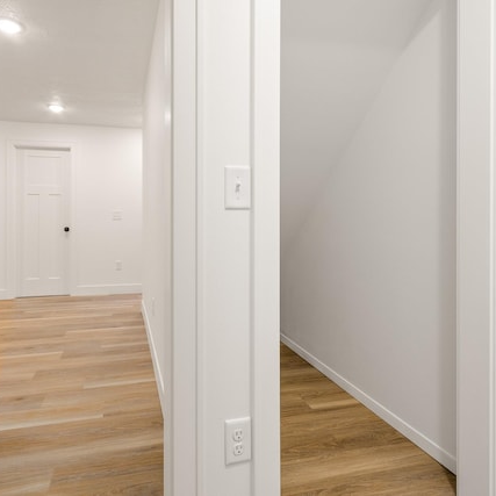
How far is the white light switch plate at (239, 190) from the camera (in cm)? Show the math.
Edge pixels: (237, 165), (237, 209)
True size: about 13.0 cm
Apparent size = 209 - 165 = 44 px
Focal length: about 340 px
Distance = focal length * true size / apparent size = 340 * 13.0 / 44 = 100.5 cm
